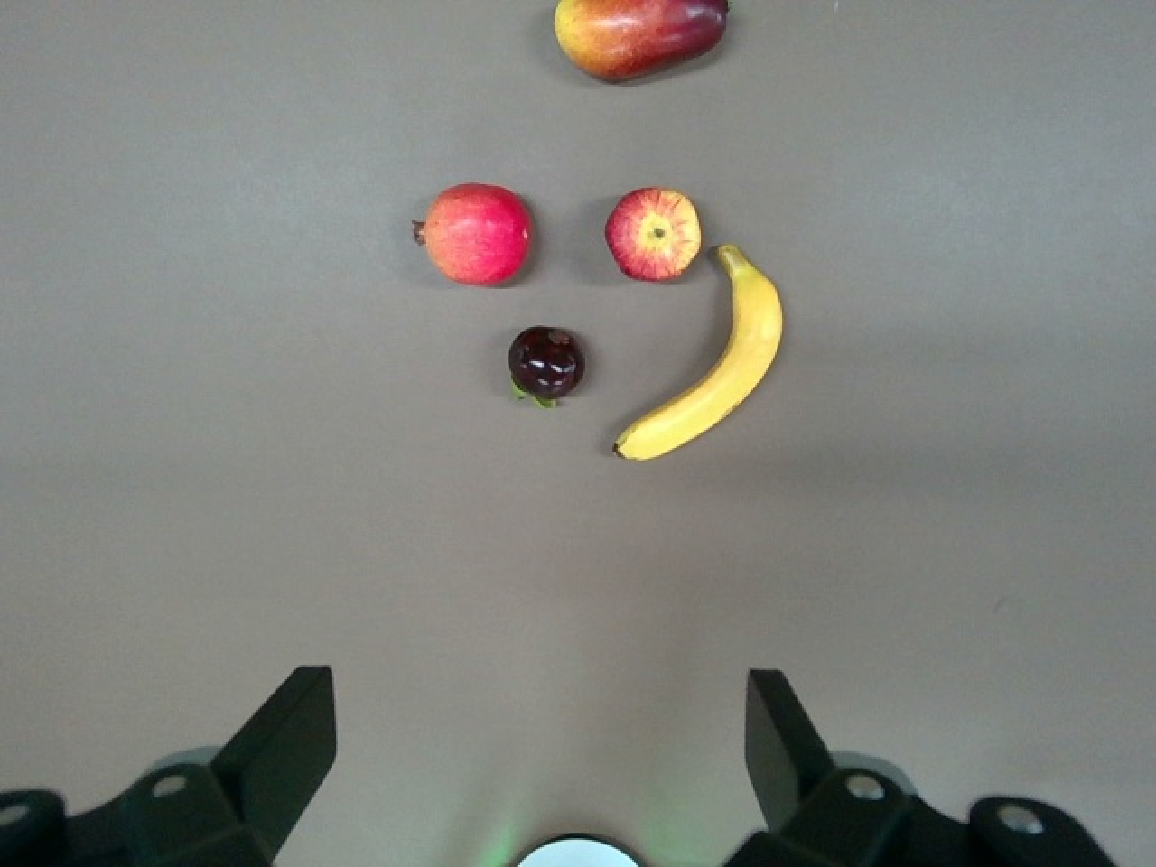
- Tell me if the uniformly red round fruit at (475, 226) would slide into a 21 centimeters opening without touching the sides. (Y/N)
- Y.
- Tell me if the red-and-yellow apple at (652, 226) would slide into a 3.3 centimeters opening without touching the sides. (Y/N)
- N.
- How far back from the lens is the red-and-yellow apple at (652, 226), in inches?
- 19.9 inches.
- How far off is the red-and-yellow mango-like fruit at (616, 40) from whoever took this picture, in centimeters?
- 48.9 centimeters.
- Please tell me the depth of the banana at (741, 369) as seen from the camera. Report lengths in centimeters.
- 55.4 centimeters.
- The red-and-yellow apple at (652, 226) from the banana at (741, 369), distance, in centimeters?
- 13.3 centimeters.
